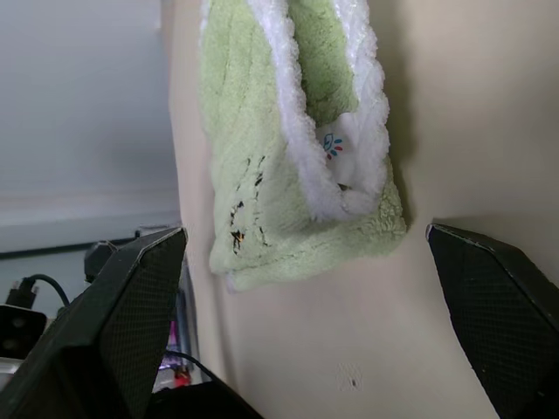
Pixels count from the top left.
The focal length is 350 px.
Along the camera's viewing axis, the spot at pixel (x=458, y=90) is 3.3 inches out.
A string stretched from the spot at pixel (x=236, y=25) to the spot at pixel (x=407, y=148) would measure 3.7 inches.
Looking through the camera, the spot at pixel (x=383, y=279) is about 4.5 inches away.
The segment joining the spot at pixel (x=334, y=72) and the spot at pixel (x=258, y=195) has a length of 2.2 inches.
